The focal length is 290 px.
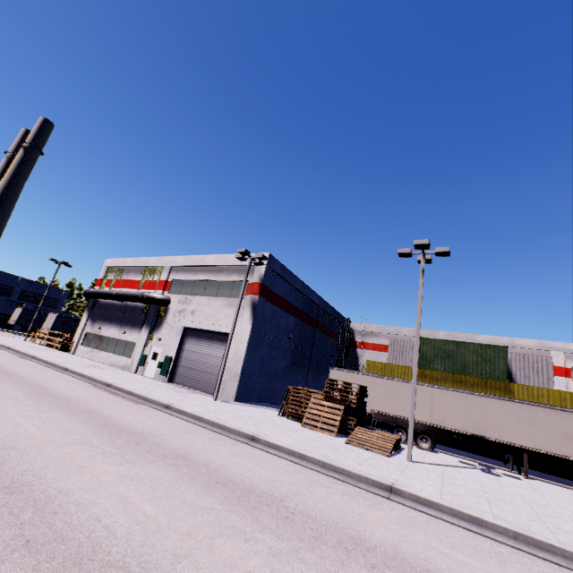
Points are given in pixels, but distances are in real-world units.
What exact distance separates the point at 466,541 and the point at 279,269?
62.2 feet

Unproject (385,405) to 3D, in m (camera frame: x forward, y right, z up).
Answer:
(20.86, 7.20, -8.64)

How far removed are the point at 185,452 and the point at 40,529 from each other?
4573 millimetres

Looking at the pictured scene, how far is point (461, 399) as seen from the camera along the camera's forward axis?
1888cm

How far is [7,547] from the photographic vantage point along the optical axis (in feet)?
11.8

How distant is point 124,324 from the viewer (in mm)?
28016

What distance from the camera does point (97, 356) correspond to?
28250 millimetres

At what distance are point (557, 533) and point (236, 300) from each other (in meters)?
19.1

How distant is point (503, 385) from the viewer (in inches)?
856

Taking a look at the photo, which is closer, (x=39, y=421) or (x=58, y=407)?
(x=39, y=421)

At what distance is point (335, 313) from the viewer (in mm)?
34656

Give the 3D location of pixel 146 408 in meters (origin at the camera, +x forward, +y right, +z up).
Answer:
(12.91, -6.32, -5.51)

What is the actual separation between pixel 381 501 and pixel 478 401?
14.6 meters

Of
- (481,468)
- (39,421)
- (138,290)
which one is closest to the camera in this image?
(39,421)

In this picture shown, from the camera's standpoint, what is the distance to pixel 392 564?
498 cm

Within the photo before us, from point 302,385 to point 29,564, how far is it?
2592 centimetres

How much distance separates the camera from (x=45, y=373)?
53.5 ft

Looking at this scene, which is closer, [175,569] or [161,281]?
[175,569]

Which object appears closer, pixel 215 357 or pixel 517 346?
pixel 215 357

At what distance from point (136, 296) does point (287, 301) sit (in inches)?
552

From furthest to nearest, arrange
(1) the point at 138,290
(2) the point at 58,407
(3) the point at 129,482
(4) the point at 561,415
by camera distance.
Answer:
(1) the point at 138,290 → (4) the point at 561,415 → (2) the point at 58,407 → (3) the point at 129,482

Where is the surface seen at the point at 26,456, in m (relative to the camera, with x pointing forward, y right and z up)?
(6.11, -5.54, -3.62)

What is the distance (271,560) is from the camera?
4.43 meters
